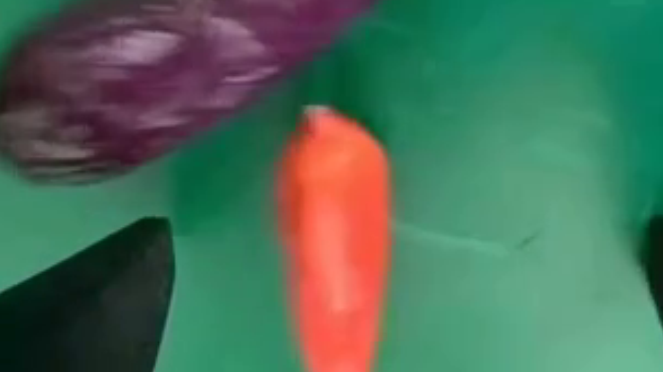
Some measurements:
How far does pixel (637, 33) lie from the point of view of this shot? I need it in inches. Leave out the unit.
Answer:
3.8
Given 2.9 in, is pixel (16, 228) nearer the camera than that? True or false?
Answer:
false
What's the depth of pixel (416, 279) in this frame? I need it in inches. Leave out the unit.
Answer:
4.6
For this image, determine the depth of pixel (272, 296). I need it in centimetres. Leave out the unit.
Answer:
12.4
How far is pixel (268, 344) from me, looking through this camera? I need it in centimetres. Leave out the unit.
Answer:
13.1
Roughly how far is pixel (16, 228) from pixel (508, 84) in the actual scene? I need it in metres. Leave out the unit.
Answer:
0.087
